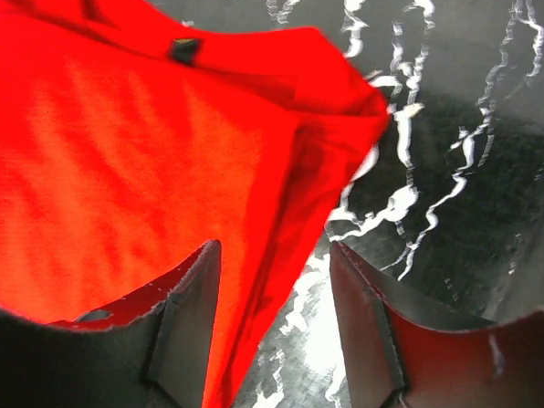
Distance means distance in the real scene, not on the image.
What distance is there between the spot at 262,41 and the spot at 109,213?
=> around 0.141 m
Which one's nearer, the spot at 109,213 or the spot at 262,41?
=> the spot at 262,41
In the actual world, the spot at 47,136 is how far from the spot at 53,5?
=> around 0.083 m
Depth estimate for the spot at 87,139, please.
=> around 0.226 m
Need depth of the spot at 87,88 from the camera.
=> around 0.222 m
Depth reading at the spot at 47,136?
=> around 0.233 m
